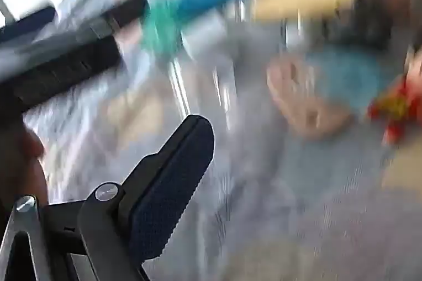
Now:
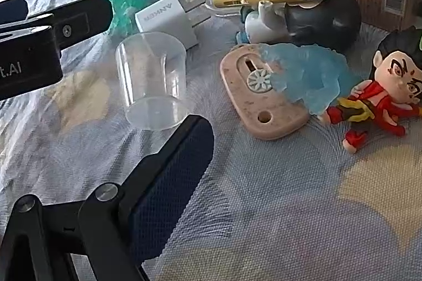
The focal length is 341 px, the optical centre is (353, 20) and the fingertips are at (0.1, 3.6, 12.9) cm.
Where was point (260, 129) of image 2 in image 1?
[308, 130]
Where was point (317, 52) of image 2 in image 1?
[355, 55]
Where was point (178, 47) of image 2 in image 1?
[225, 61]
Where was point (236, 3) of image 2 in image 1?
[275, 14]
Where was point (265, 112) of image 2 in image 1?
[311, 114]
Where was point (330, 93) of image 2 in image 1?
[369, 92]
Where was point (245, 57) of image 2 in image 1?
[289, 65]
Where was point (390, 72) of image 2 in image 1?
[421, 70]
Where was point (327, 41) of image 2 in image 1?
[363, 44]
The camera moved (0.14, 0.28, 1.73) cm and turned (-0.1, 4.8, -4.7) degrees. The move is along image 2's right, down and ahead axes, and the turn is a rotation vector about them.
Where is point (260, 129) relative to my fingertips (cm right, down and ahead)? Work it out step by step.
Same point in image 1: (308, 130)
Lens distortion: too large to triangulate
Depth ≈ 14.1 cm
Right of the camera ≈ -4.1 cm
Down from the camera ≈ 4.8 cm
From the fingertips = (right, down, depth) - fingertips = (-4.1, 4.8, 14.1) - (0.1, 3.6, 12.9) = (-4.2, 1.2, 1.2) cm
Between the fingers? maybe
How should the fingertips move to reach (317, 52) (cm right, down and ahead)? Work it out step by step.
Same point in image 1: (355, 55)
Lens distortion: small
With the camera's turn undone = (355, 55) rotated by (0.1, -4.8, 4.7) degrees = (324, 53)
Parallax in x = 324 - 317 = 7 px, too small to triangulate
Depth ≈ 15.2 cm
Right of the camera = (x - centre x) * depth / focal length = (317 - 353) * 15.2 / 341 = -1.6 cm
Down from the camera = (y - centre y) * depth / focal length = (52 - 20) * 15.2 / 341 = 1.4 cm
From the fingertips = (right, down, depth) - fingertips = (-1.6, 1.4, 15.2) - (0.1, 3.6, 12.9) = (-1.7, -2.2, 2.3) cm
Between the fingers? no
